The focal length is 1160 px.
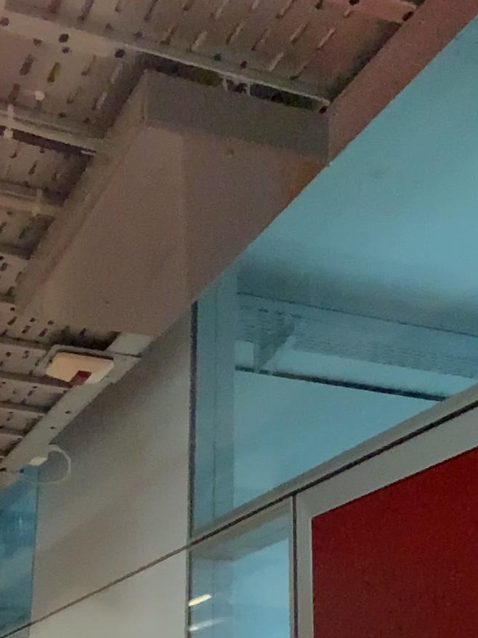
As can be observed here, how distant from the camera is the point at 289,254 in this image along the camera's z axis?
264 cm

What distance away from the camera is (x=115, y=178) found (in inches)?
43.9

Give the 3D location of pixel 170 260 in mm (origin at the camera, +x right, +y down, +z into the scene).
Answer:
(-75, -63, 1274)

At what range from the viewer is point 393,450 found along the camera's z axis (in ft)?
5.13

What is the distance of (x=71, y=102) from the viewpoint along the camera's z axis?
1116 mm

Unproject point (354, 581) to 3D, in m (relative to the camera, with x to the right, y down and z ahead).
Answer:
(0.16, 0.37, 1.61)

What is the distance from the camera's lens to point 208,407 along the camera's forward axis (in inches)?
92.0

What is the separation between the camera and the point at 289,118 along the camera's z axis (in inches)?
42.4

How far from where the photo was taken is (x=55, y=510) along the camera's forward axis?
10.6ft

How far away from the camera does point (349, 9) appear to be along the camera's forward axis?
997 mm

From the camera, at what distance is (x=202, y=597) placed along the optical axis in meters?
2.20
